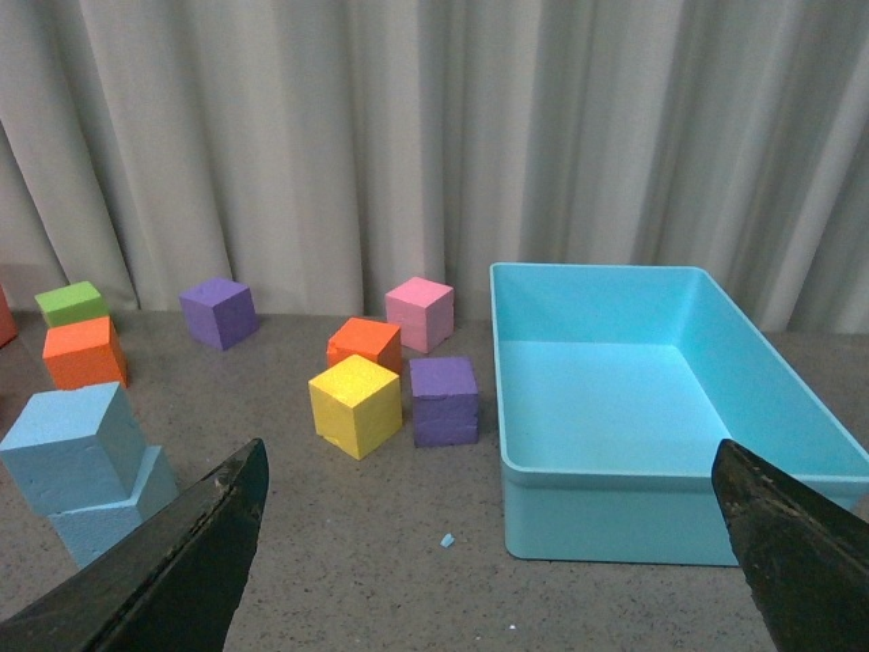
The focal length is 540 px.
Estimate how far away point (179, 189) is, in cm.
63.7
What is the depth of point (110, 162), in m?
0.645
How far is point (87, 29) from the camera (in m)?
0.537
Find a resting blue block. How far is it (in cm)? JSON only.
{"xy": [74, 447], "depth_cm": 33.4}
